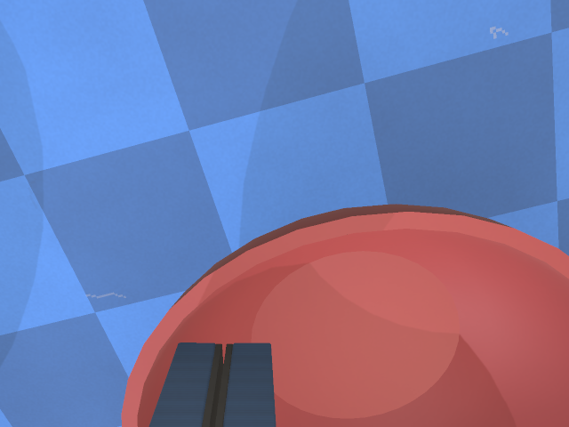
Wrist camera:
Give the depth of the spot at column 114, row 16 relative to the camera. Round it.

0.10 m

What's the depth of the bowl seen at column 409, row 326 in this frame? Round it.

0.13 m

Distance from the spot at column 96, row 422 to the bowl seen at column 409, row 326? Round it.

0.09 m

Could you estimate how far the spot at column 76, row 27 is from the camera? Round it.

0.10 m

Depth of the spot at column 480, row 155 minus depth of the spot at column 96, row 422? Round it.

-0.03 m

